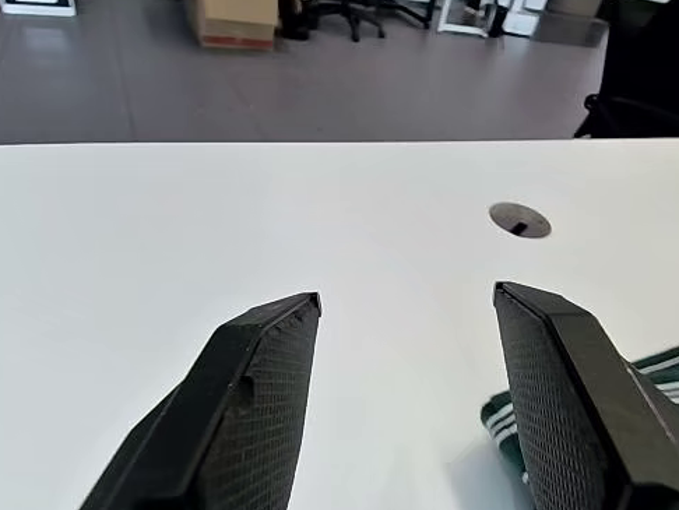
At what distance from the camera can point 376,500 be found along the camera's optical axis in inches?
7.78

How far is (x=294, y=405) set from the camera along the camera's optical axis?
8.2cm

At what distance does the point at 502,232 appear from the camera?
40.2 centimetres

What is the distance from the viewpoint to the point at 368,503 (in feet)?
0.644

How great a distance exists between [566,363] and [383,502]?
0.173m

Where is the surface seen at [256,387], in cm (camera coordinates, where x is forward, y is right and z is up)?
(6.6, -1.3, -2.1)

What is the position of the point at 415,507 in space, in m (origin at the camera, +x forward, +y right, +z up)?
(0.197, 0.037, -0.124)

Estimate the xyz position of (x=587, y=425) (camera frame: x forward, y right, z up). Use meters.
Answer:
(0.054, 0.034, -0.023)

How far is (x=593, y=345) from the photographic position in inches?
2.41

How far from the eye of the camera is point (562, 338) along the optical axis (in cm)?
6.3

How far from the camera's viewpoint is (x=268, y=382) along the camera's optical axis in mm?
71

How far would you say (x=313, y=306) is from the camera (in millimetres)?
99

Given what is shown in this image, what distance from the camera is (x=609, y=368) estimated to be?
0.058 meters
